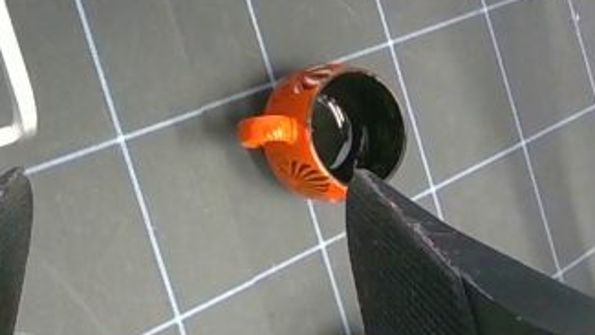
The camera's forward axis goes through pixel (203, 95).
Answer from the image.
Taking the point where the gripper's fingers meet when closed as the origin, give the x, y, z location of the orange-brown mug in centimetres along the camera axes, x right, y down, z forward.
(8.2, 0.6, 29.8)
